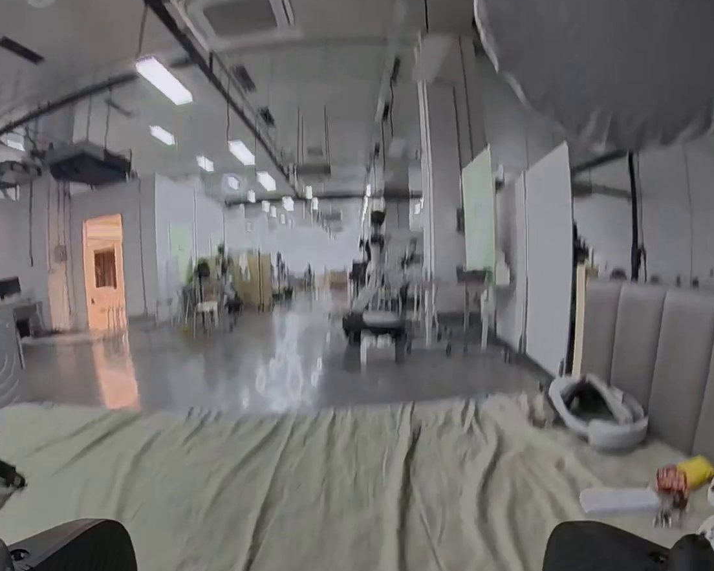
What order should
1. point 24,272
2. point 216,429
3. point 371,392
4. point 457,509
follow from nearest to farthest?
1. point 457,509
2. point 216,429
3. point 371,392
4. point 24,272

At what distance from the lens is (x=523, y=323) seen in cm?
341.5

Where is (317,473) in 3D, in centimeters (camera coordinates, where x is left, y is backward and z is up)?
(7.1, -61.5, -34.4)

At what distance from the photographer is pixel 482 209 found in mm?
4023

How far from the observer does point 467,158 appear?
582.3cm

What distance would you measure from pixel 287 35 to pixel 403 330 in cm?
339.3

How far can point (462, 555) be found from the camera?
1.257 ft

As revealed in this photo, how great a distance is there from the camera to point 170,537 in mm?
399

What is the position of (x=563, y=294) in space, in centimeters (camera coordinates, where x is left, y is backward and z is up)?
(-156.2, -253.4, -1.4)

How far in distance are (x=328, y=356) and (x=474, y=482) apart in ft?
10.933

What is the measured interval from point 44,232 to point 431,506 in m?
7.977

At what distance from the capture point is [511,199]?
370.1cm

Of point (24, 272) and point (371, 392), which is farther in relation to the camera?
point (24, 272)

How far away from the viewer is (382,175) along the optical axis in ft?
23.865

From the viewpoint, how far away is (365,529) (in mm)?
450

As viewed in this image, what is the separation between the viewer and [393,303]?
4.774 metres

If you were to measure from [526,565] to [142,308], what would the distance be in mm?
7354

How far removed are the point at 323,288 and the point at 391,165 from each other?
111.88 inches

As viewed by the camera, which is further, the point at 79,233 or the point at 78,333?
the point at 79,233

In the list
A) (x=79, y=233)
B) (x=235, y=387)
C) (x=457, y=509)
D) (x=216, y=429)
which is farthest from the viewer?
(x=79, y=233)

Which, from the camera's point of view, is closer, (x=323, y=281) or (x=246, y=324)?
(x=246, y=324)

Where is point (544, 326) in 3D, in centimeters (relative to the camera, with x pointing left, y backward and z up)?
(-159.5, -287.9, -29.9)

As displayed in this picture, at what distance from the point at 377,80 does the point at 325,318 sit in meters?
4.502
